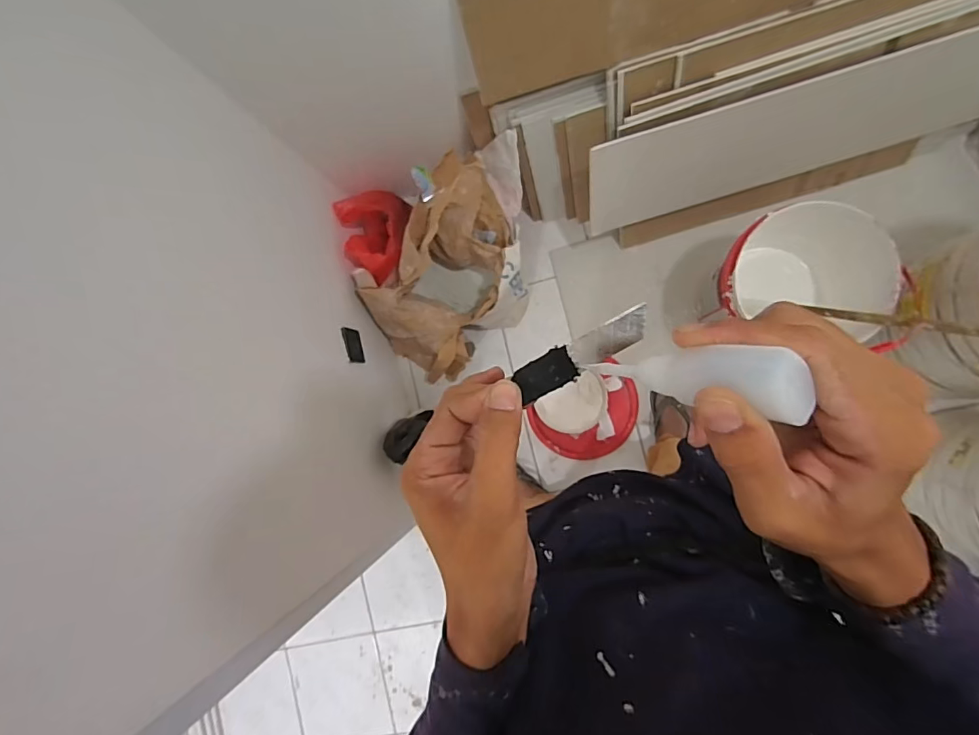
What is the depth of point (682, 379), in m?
0.186
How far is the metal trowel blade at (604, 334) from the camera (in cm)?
26.0
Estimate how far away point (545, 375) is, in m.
0.257
